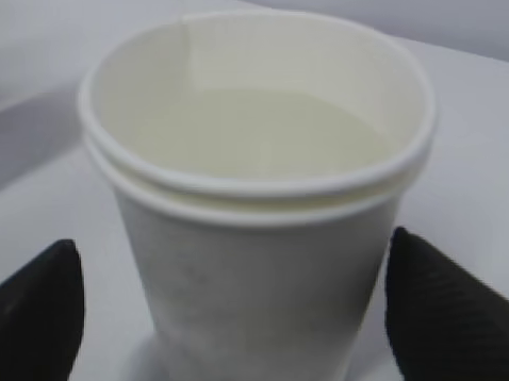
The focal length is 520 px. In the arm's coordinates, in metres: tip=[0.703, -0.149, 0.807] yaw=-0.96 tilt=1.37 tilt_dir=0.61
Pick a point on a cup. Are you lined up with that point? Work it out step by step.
Cup: pixel (259, 220)
Going straight down, the gripper lands at: (232, 377)
Error right in the picture ≈ 0.003 m
Error up in the picture ≈ -0.022 m (as if seen from straight overhead; perspective puts the point's pixel above the landing spot)
Picture right, in the arm's axes = (cos(yaw), sin(yaw)) = (cos(-0.96), sin(-0.96)) = (0.574, -0.819)
Picture up, in the arm's axes = (-sin(yaw), cos(yaw)) = (0.819, 0.574)
Move = error right · picture right + error up · picture up = 0.003 · (0.574, -0.819) + (-0.022) · (0.819, 0.574) = (-0.016, -0.015) m
Goal = tip + move = (0.703, -0.149) + (-0.016, -0.015) = (0.687, -0.164) m
Length of the move = √((-0.016)² + (-0.015)²) = 0.022 m
Lined up (within 0.02 m)? 0.022 ≥ 0.02, so no
